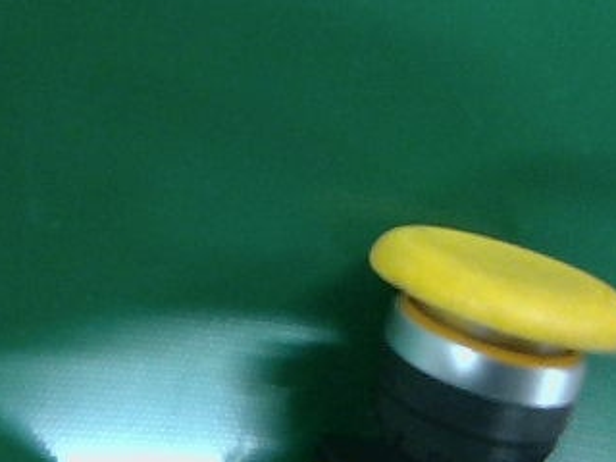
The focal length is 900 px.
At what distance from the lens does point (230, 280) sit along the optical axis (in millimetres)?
137

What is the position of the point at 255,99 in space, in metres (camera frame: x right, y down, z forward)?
(-0.008, -0.020, 0.133)

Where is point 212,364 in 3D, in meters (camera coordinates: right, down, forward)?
(-0.015, 0.021, 0.139)

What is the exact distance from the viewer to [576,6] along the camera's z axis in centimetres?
14.3

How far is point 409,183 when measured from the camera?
141 millimetres

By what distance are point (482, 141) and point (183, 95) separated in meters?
0.048

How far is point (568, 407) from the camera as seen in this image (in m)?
0.133

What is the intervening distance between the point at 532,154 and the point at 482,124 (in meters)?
0.010

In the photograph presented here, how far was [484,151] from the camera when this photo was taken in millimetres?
143

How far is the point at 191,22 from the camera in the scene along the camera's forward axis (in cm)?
12.8

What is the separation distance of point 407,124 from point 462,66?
13 millimetres

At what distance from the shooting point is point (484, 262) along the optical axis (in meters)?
0.133

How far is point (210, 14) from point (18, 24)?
2.7cm

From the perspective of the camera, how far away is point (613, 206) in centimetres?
15.1

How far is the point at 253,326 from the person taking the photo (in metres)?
0.139

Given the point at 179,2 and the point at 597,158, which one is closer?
the point at 179,2

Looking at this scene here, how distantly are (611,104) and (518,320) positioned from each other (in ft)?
0.147

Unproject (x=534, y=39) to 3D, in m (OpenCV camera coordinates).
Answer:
(0.036, -0.030, 0.142)

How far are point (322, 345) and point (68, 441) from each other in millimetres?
42

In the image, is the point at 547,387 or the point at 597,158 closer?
the point at 547,387
